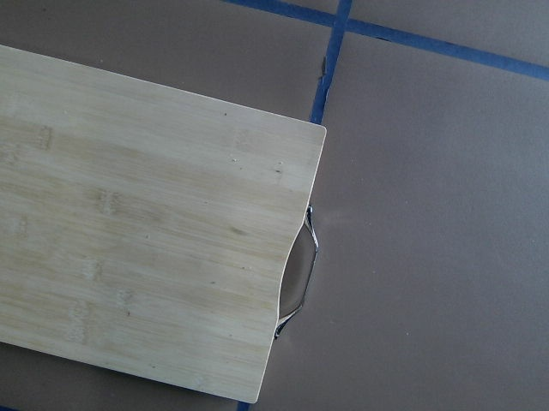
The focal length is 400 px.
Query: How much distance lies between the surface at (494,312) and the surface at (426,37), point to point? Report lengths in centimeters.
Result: 23.9
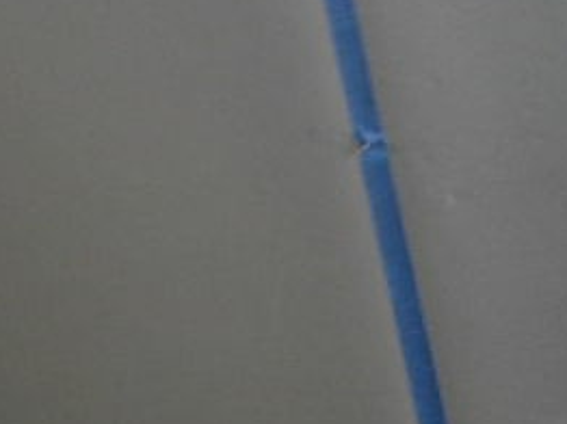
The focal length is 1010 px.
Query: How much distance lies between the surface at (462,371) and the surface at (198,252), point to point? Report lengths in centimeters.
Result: 10.1
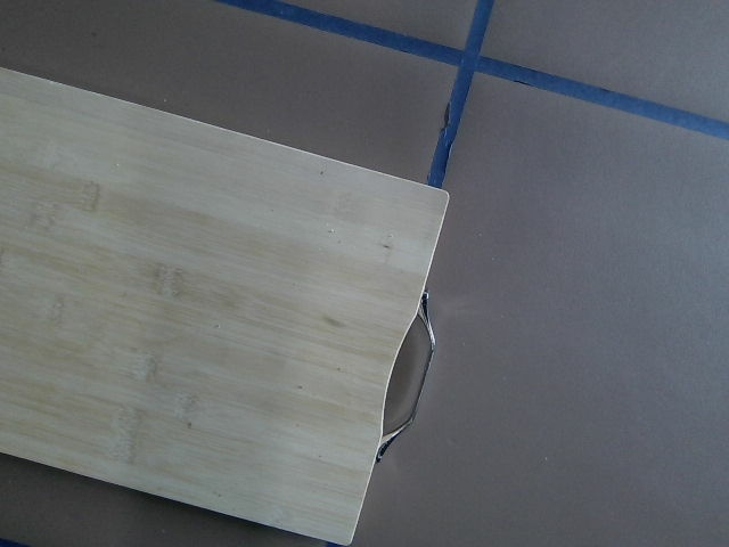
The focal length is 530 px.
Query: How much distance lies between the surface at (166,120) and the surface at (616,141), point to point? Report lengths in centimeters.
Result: 29.0
